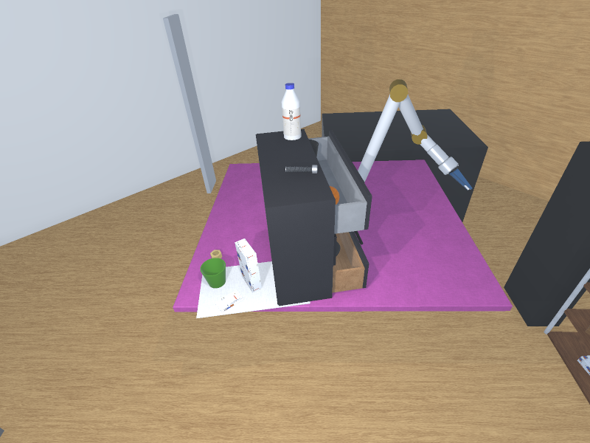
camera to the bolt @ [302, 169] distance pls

About 95.2 cm

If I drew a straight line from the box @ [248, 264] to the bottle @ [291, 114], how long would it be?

About 52.1 cm

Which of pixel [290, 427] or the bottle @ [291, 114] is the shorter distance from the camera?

The bottle @ [291, 114]

